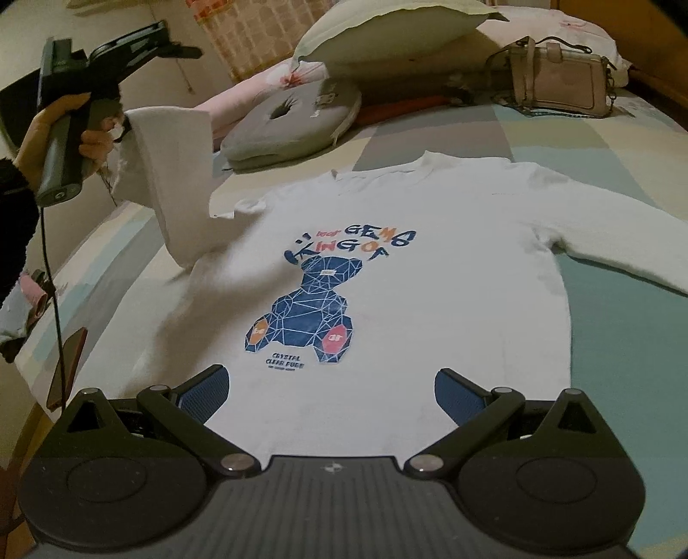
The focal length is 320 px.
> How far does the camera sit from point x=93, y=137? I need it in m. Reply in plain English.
Point x=93, y=137 lies at roughly 0.193 m from the camera.
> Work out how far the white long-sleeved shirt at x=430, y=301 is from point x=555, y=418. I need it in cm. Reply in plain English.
The direct distance between the white long-sleeved shirt at x=430, y=301 and point x=555, y=418 works out to 18.1 cm.
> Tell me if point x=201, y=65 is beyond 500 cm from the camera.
no
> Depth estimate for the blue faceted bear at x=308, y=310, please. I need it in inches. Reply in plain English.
Seen from the camera, the blue faceted bear at x=308, y=310 lies at a depth of 11.1 in.
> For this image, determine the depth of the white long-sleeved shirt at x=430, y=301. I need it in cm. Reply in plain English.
From the lens, the white long-sleeved shirt at x=430, y=301 is about 24.1 cm away.
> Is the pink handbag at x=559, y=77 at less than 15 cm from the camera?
no
